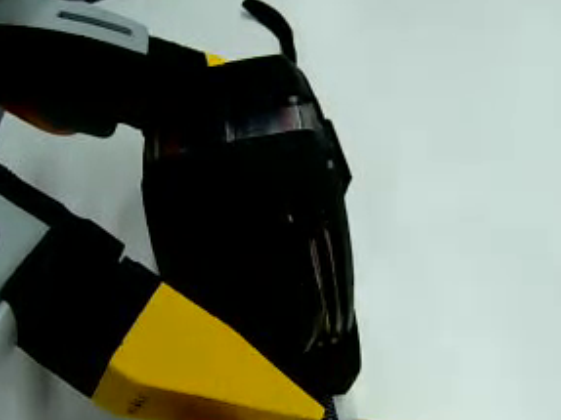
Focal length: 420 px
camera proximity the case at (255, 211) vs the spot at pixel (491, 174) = The case at (255, 211).
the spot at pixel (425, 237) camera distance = 6.5 in.
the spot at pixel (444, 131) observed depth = 7.8 in.
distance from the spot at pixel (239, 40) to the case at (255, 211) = 9.1 in.
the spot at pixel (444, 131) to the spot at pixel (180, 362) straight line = 7.0 in.
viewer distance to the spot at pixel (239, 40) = 11.0 in.
